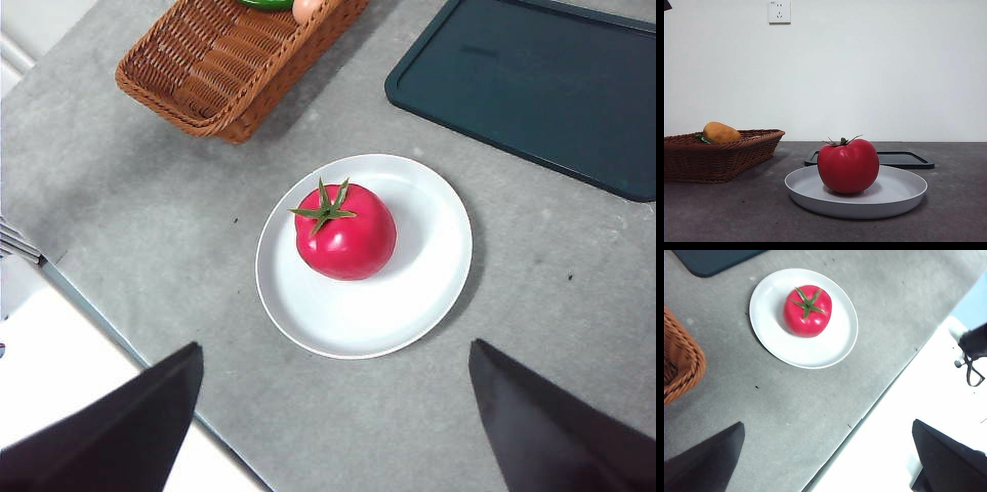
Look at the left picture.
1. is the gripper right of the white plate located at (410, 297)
Nope.
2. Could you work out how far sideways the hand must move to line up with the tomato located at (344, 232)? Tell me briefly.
Maybe 0.006 metres right.
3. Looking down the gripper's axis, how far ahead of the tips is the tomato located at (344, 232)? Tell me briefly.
Looks like 0.218 metres.
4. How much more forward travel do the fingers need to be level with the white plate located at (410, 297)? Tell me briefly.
The white plate located at (410, 297): 0.225 metres.
